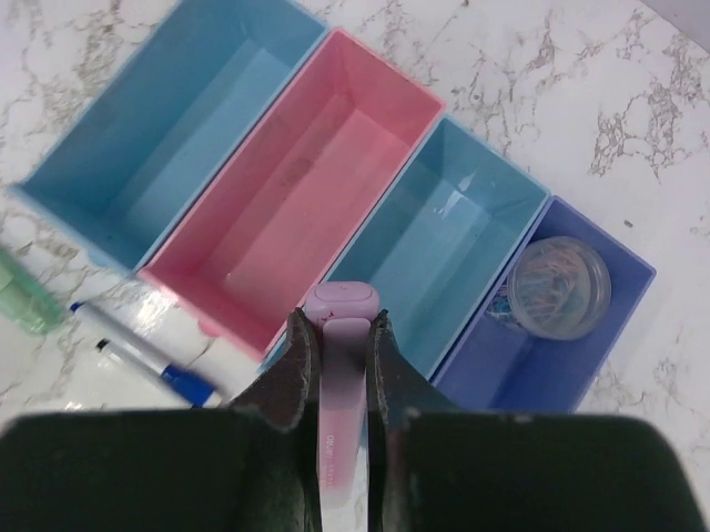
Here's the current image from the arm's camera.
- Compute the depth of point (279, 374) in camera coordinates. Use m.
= 0.095
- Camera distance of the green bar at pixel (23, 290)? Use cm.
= 26.6
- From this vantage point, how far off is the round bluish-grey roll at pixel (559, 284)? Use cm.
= 25.3
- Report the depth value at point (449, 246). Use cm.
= 30.0
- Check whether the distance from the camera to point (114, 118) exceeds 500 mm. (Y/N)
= N.
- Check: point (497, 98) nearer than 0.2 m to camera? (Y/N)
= N.
